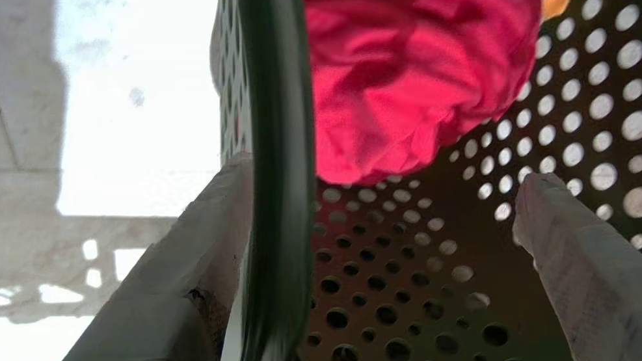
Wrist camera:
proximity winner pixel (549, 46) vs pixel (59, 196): Pixel (549, 46)
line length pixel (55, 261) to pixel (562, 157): 54.0 cm
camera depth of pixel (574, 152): 27.7 cm
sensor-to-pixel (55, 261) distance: 51.1 cm
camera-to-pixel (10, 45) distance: 40.1 cm
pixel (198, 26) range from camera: 43.3 cm
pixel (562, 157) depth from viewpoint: 28.4 cm
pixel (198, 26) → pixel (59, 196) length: 23.7 cm
